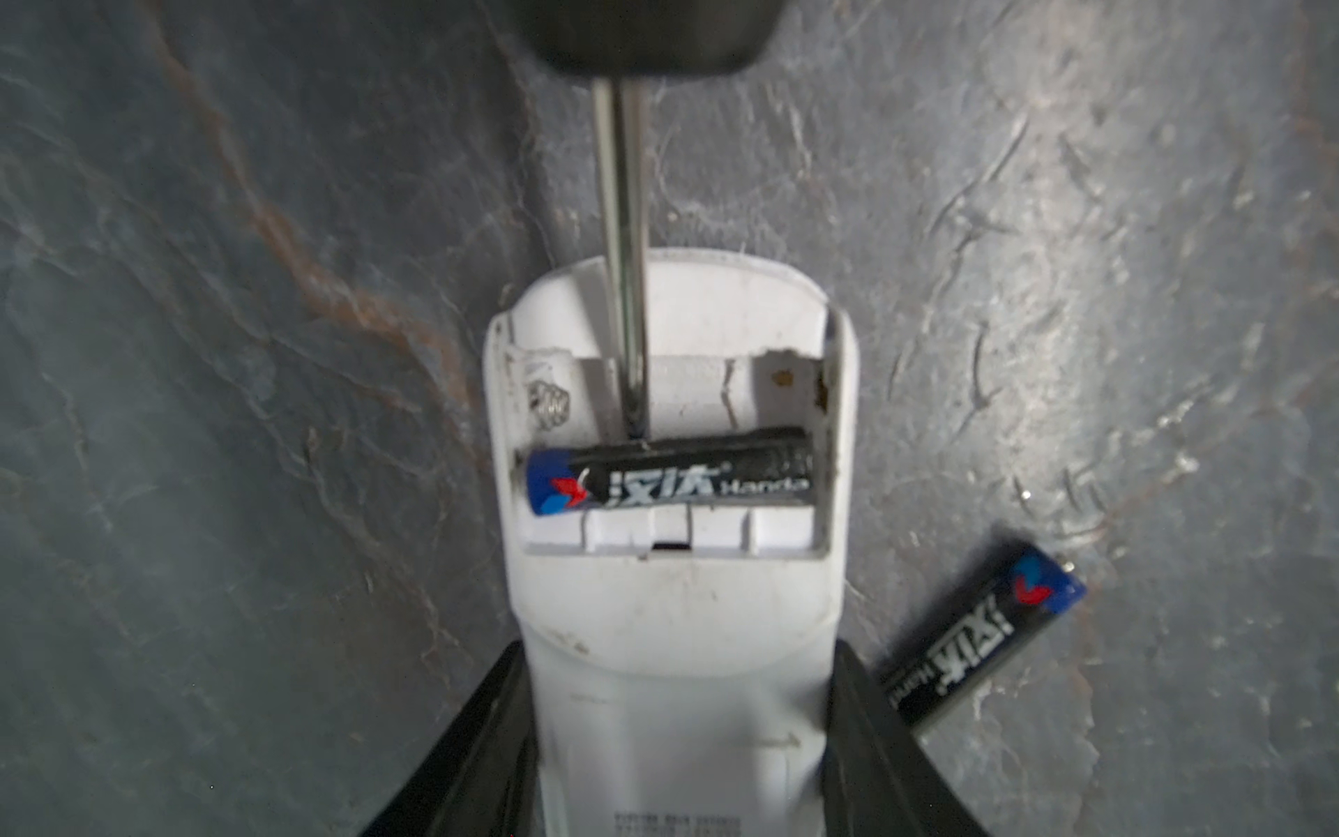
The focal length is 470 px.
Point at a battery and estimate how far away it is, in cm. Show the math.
Location: (755, 466)
Edge pixels: (526, 477), (813, 464)
Size in pixels = √((813 - 526)² + (477 - 464)²) = 287 px
Physical size ≈ 4.5 cm
Depth = focal length · physical size / size in pixels = 470 · 4.5 / 287 = 7.4 cm
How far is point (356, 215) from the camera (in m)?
0.083
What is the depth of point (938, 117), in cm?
7.1
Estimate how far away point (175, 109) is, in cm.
8.1
